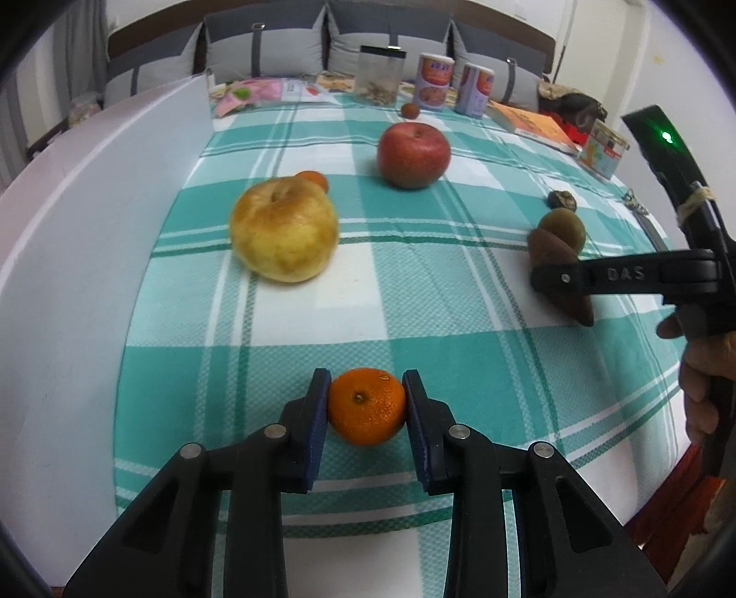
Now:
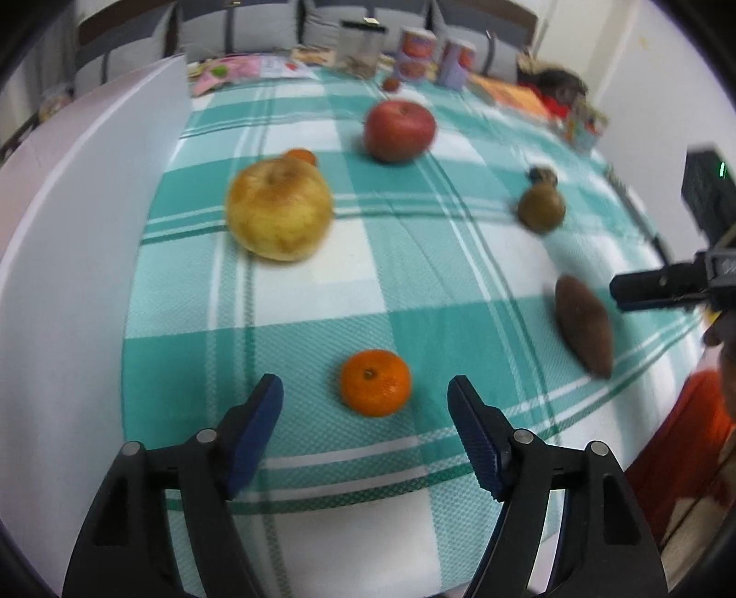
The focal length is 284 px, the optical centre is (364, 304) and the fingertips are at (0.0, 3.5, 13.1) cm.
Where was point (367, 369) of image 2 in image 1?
[357, 392]
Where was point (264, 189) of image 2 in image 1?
[265, 208]
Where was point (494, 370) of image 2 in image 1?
[500, 404]
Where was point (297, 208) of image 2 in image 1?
[297, 227]
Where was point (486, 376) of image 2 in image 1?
[491, 411]
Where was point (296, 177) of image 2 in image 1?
[297, 196]
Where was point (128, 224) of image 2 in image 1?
[139, 236]
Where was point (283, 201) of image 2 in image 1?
[282, 219]
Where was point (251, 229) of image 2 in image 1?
[252, 248]
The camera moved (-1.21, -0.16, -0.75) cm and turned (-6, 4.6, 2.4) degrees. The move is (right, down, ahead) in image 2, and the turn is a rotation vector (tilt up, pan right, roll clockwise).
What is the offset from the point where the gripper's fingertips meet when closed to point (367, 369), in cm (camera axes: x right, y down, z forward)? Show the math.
Same point in image 1: (357, 392)
Lens distortion: small
With the camera's turn undone = (357, 392) rotated by (6, -4.6, -2.4) degrees = (338, 361)
Disparity in x = 338 - 367 = -29 px
Pixels from centre = 338 - 364 = -26 px
Depth = (focal length × move right - pixels from centre × move ahead) / disparity = (284 × (-1.21) - (-26) × (-0.75)) / (-29) = (-343.64 - 19.5) / (-29) = -363.14 / (-29) = 12.5 cm
Right of the camera = (x - centre x) × depth / focal length = (367 - 364) × 12.5 / 284 = 0.1 cm
Down from the camera = (y - centre y) × depth / focal length = (369 - 304) × 12.5 / 284 = 2.9 cm
From the fingertips = (right, down, depth) - fingertips = (0.1, 2.9, 12.5) - (0.0, 3.5, 13.1) = (0.1, -0.6, -0.6) cm
Would the fingertips close on that exact spot? yes
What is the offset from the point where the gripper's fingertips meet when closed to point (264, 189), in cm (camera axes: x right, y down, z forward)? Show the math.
Same point in image 1: (265, 208)
Lens distortion: large, but it mostly cancels out here
With the camera's turn undone = (265, 208) rotated by (6, -4.6, -2.4) degrees = (229, 175)
Disparity in x = 229 - 264 = -35 px
Pixels from centre = 229 - 364 = -135 px
Depth = (focal length × move right - pixels from centre × move ahead) / disparity = (284 × (-1.21) - (-135) × (-0.75)) / (-35) = (-343.64 - 101.25) / (-35) = -444.89 / (-35) = 12.7 cm
Right of the camera ≈ -5.0 cm
Down from the camera ≈ -5.7 cm
From the fingertips = (right, down, depth) - fingertips = (-5.0, -5.7, 12.7) - (0.0, 3.5, 13.1) = (-5.0, -9.2, -0.4) cm
Would the fingertips close on that exact spot? no
